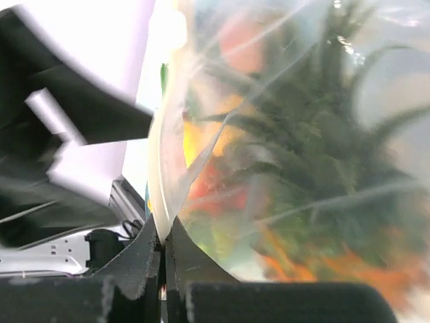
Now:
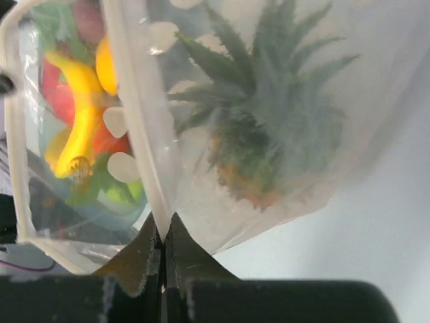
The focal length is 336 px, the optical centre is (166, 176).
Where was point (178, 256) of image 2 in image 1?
on the gripper
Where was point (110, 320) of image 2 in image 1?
on the gripper
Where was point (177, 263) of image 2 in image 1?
on the gripper
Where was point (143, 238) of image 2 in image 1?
on the gripper
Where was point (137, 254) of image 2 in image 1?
on the gripper
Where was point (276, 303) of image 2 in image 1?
on the gripper
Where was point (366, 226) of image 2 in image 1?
out of view
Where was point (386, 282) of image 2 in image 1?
out of view
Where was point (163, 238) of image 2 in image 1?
on the gripper
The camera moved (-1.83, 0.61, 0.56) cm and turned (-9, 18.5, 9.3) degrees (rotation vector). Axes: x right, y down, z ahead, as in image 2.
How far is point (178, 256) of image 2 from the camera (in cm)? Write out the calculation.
Same point in image 1: it moves with the camera, so can't triangulate
Depth by eye ≈ 9.3 cm
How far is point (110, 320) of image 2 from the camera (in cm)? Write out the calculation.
Same point in image 1: it moves with the camera, so can't triangulate
Depth by eye ≈ 3.8 cm
